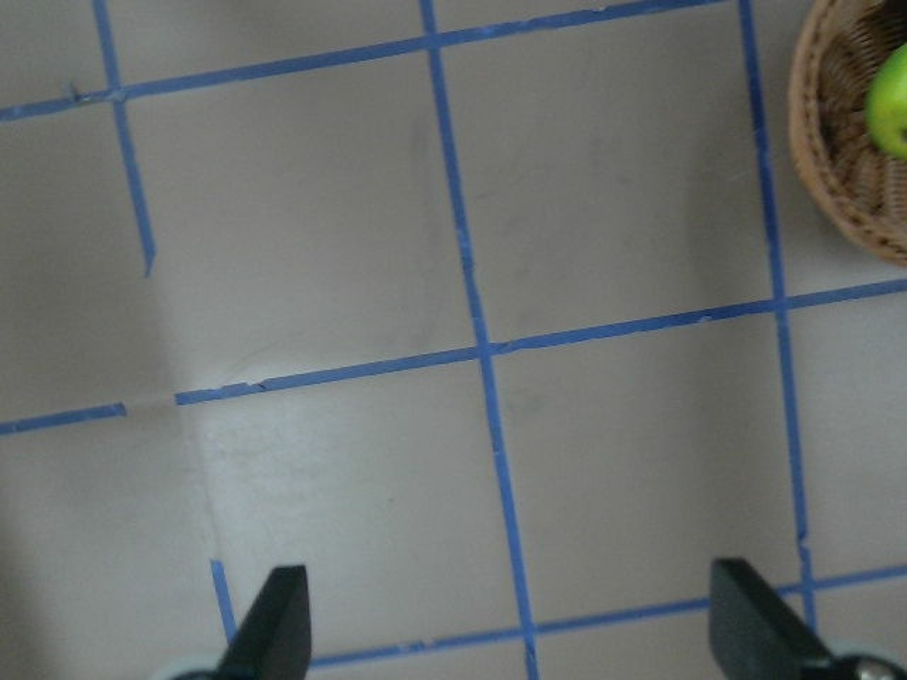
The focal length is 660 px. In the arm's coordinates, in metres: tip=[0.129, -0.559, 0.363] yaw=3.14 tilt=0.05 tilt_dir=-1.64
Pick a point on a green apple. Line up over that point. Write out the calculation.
Green apple: pixel (886, 99)
Going straight down, the gripper lands at: (472, 384)
Error right in the image ≈ 0.278 m
Error up in the image ≈ 0.192 m
Image right, in the arm's axes = (cos(yaw), sin(yaw)) = (cos(3.14), sin(3.14)) = (-1.000, 0.002)
Image up, in the arm's axes = (-sin(yaw), cos(yaw)) = (-0.002, -1.000)
Move = error right * image right + error up * image up = 0.278 * (-1.000, 0.002) + 0.192 * (-0.002, -1.000) = (-0.278, -0.191) m
New position = tip + move = (0.129, -0.559) + (-0.278, -0.191) = (-0.149, -0.750) m
Distance to move = sqrt((-0.278)^2 + (-0.191)^2) = 0.337 m
Already lined up (within 0.02 m)? 0.337 >= 0.02, so no
